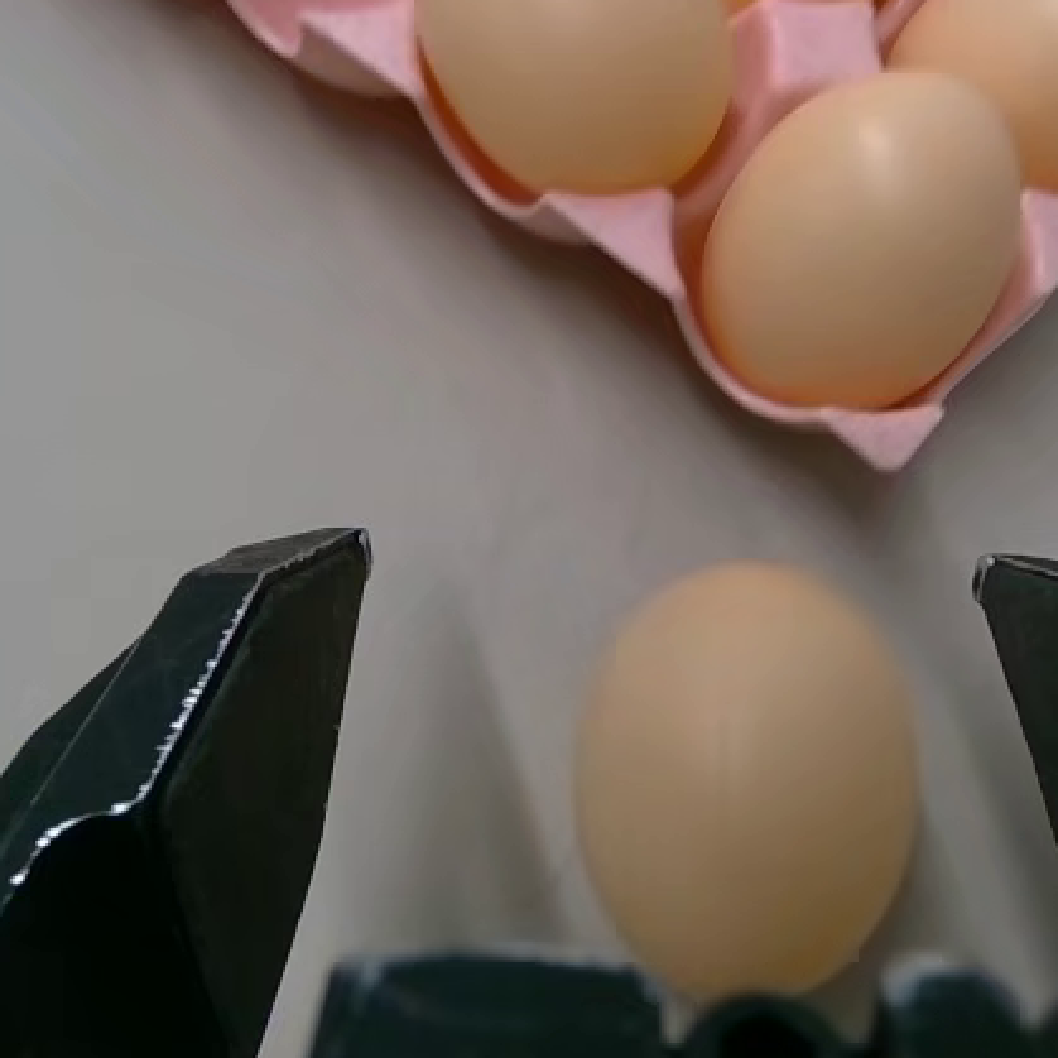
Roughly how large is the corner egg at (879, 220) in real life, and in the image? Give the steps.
Physical size: about 4.9 cm
Edges: (763, 395), (969, 86)
Apparent size = sqrt((969 - 763)^2 + (395 - 86)^2) = 371 px
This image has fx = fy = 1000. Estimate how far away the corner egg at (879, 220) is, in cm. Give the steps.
Distance from the camera = focal length * physical size / apparent size = 1000 * 4.9 / 371 = 13.2 cm
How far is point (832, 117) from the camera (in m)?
0.13
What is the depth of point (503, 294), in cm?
16.4
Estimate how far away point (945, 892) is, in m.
0.12
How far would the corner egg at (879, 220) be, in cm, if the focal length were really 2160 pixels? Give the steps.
Distance from the camera = focal length * physical size / apparent size = 2160 * 4.9 / 371 = 28.5 cm
